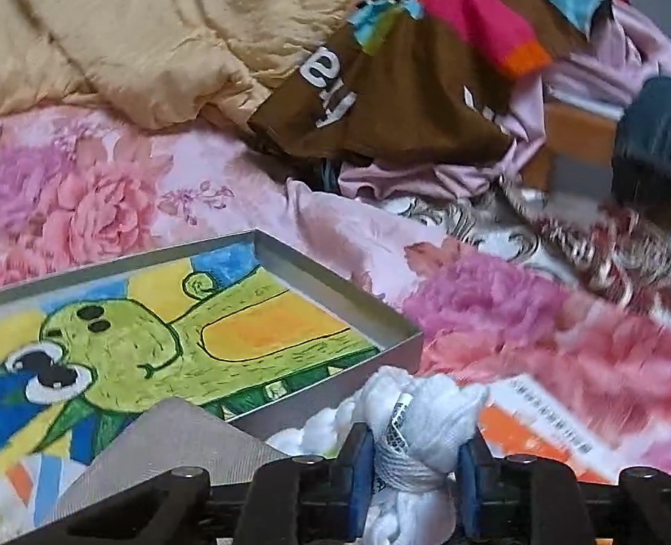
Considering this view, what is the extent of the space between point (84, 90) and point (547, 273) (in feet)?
2.02

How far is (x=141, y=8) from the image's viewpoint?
770mm

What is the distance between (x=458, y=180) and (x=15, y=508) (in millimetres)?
534

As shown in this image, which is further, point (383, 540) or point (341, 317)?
point (341, 317)

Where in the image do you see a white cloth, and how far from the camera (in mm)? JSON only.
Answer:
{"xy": [408, 445], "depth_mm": 129}

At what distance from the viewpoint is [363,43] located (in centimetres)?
72.5

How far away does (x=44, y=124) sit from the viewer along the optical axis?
0.62 metres

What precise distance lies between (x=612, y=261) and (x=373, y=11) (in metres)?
0.49

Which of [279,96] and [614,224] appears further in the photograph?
[279,96]

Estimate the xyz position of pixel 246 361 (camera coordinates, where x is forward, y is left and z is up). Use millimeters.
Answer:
(415, 69, -67)

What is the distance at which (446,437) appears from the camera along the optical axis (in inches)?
5.02

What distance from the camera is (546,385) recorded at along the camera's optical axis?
38.5 centimetres

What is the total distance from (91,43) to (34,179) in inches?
8.60

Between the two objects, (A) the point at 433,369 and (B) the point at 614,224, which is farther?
(B) the point at 614,224

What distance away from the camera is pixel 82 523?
77 millimetres

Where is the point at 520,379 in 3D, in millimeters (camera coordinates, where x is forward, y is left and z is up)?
(356, -125, -73)

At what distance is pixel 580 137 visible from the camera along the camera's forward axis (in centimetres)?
60.1

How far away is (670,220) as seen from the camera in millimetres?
482
